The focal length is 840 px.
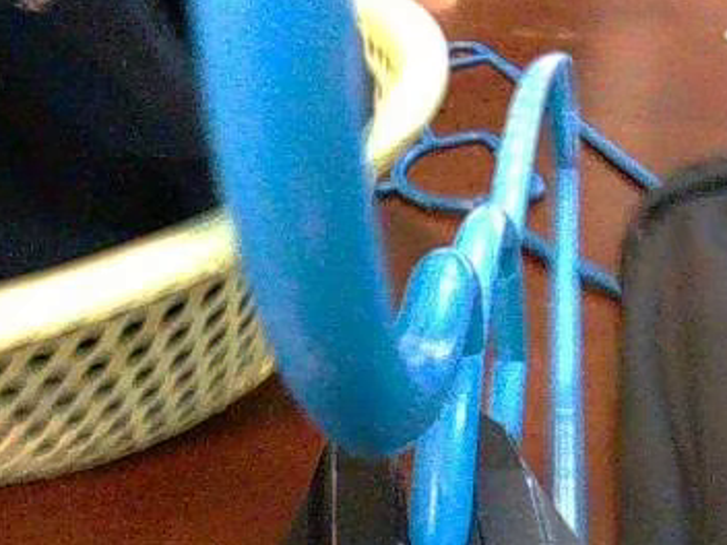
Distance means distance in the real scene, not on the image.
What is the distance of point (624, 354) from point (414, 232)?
0.372 ft

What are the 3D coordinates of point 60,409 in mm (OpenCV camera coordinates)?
(-71, 32, 197)

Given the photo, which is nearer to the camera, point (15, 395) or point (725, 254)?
point (15, 395)

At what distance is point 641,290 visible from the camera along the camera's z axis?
0.968 ft

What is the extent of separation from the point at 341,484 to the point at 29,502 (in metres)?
0.196

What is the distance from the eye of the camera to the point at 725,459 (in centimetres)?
21.9

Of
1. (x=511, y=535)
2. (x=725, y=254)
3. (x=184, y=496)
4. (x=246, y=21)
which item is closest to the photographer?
(x=246, y=21)

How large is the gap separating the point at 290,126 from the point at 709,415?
219mm

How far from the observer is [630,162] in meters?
0.372

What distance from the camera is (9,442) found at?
20.3cm

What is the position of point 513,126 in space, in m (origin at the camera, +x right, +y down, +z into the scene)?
(0.025, -0.025, 0.147)

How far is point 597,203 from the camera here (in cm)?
35.5

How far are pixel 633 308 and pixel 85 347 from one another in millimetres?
185

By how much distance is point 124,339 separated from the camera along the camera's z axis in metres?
0.184

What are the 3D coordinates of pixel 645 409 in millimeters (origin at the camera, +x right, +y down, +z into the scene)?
(82, 40, 248)

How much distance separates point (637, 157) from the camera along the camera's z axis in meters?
0.386

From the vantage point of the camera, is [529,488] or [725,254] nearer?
[529,488]

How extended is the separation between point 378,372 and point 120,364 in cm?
14.7

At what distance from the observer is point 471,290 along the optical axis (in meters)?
0.081

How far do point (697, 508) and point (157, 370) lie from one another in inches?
5.48

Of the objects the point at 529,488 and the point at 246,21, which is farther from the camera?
the point at 529,488

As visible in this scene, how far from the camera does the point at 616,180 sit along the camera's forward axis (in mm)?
368

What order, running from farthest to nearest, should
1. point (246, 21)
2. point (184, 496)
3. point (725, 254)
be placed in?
point (725, 254), point (184, 496), point (246, 21)
